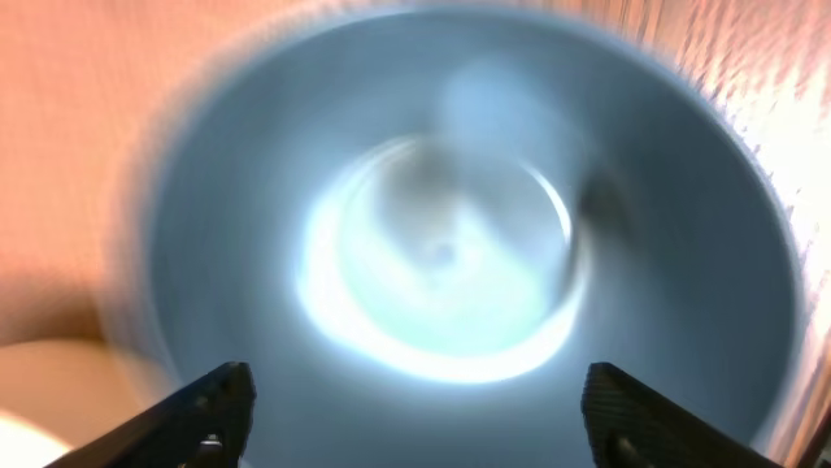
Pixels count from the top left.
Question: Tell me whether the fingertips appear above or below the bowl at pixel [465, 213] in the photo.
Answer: below

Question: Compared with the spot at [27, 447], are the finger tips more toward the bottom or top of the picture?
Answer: top

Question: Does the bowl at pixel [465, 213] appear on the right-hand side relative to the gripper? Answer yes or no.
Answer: yes

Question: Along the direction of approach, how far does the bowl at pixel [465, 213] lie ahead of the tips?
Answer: about 7.4 centimeters

